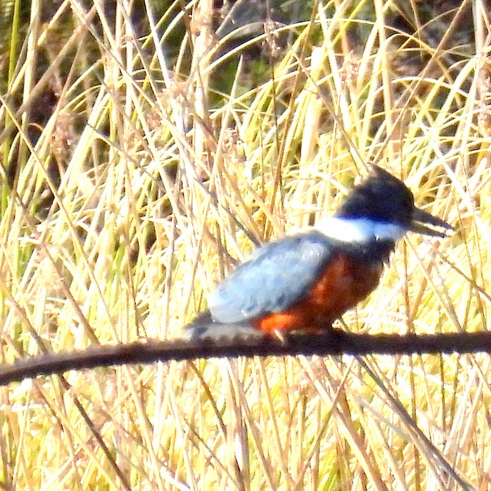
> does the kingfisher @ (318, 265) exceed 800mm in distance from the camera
yes
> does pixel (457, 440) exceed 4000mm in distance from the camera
no
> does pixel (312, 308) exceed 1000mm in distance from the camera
yes
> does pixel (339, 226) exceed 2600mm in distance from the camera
no
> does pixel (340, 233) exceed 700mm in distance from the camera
yes
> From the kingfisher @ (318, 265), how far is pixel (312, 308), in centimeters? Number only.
4.9
